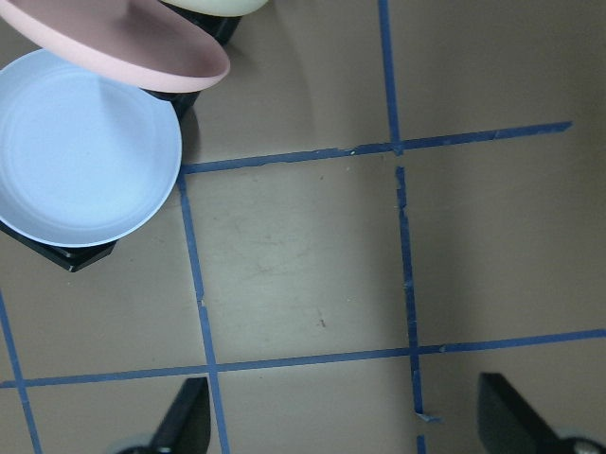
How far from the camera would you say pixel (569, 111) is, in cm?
~46.1 centimeters

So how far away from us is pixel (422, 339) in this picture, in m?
~0.516 meters

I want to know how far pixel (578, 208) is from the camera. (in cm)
~48.1 centimeters

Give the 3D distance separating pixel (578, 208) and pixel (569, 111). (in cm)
~10.6 centimeters

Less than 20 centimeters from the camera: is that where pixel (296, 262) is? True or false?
False

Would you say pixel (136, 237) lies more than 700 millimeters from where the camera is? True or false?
False

